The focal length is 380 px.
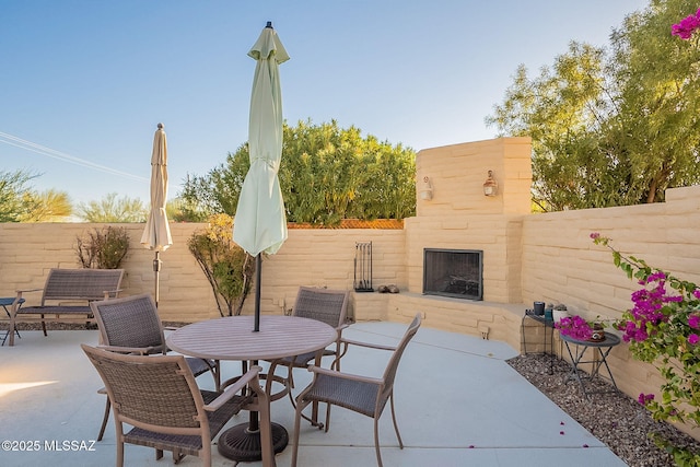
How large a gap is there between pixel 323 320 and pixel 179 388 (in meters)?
1.83

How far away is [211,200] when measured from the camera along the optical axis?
1222 centimetres

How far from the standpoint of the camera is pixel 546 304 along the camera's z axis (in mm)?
4504

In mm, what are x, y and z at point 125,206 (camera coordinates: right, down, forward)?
(-7784, -947, 13016)

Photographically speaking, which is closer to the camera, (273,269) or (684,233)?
(684,233)

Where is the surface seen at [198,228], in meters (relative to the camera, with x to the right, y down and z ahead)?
(-2.58, -0.09, 6.40)

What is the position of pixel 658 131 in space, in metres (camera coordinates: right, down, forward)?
(6.74, -2.22, 8.20)

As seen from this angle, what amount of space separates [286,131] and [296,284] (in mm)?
7011

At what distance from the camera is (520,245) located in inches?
216

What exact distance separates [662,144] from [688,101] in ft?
3.15

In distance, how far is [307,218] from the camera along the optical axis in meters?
11.0

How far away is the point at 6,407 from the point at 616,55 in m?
13.0

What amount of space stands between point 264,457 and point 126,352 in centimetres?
127

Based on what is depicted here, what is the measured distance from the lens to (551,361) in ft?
12.6

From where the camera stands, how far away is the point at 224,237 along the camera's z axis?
5.98 m

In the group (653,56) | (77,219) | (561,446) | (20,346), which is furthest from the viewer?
(77,219)

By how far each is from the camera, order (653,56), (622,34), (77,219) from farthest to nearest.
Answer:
(77,219) → (622,34) → (653,56)

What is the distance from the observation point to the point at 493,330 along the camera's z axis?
204 inches

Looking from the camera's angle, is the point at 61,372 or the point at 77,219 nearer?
the point at 61,372

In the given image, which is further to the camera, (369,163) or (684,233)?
(369,163)

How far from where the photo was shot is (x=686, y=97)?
25.1 feet

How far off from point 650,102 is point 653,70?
85 centimetres

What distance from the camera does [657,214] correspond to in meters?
2.98
